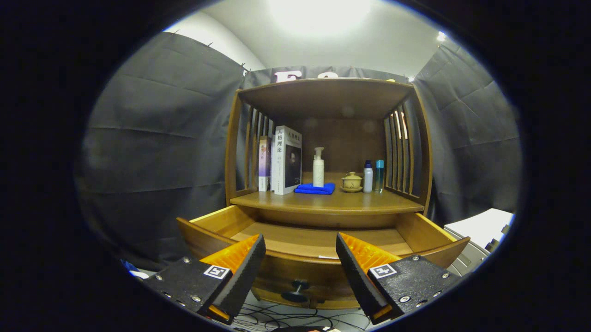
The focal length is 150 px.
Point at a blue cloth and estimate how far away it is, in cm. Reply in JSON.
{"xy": [304, 188], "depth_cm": 56.6}
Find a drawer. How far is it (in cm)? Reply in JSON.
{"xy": [300, 257], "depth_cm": 15.6}
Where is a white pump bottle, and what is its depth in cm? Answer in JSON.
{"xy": [319, 163], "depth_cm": 59.5}
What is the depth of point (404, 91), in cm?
31.9
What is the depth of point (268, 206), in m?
0.376
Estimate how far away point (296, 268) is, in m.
0.154
